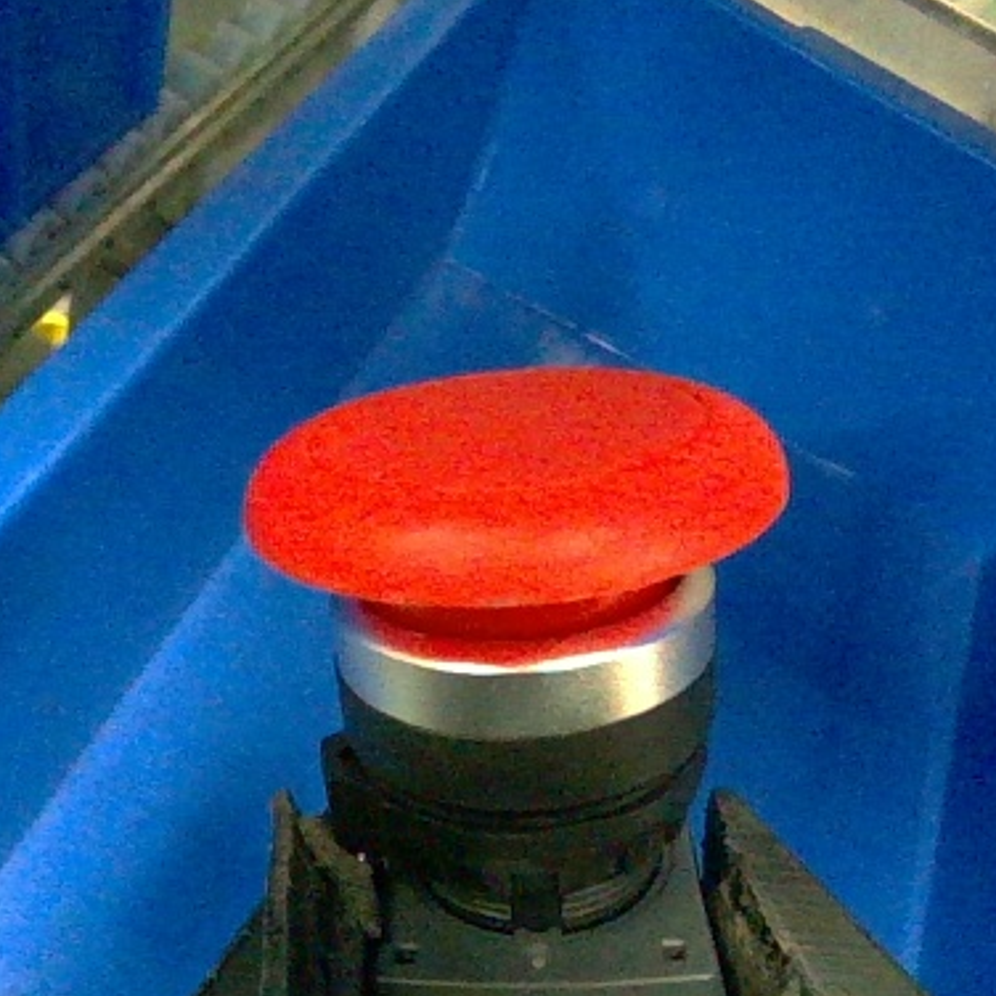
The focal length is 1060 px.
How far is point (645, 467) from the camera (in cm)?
7.6
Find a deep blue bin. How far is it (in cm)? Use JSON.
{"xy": [668, 226], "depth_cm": 46.1}
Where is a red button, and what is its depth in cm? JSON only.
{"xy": [549, 486], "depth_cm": 7.4}
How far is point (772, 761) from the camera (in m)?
0.438
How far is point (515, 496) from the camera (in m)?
0.073
